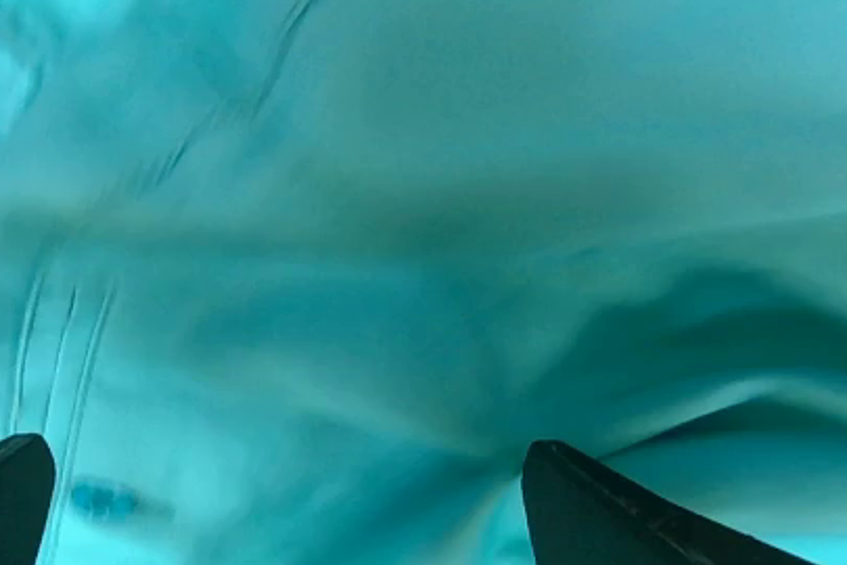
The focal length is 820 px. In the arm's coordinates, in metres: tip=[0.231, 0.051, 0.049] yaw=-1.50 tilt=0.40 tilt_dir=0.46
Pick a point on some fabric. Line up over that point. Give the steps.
Fabric: pixel (300, 181)
Where the gripper would land: (308, 392)
Gap right in the picture ≈ -0.003 m
Gap up in the picture ≈ 0.041 m
Picture right, in the arm's axes = (cos(yaw), sin(yaw)) = (cos(-1.50), sin(-1.50)) = (0.071, -0.997)
Picture up, in the arm's axes = (-sin(yaw), cos(yaw)) = (0.997, 0.071)
Move = gap right × picture right + gap up × picture up = -0.003 × (0.071, -0.997) + 0.041 × (0.997, 0.071) = (0.041, 0.006) m
Target = tip + move = (0.231, 0.051) + (0.041, 0.006) = (0.272, 0.057) m
Length of the move = √(0.041² + 0.006²) = 0.041 m
Lined up to begin with (within 0.02 m)? 0.041 ≥ 0.02, so no
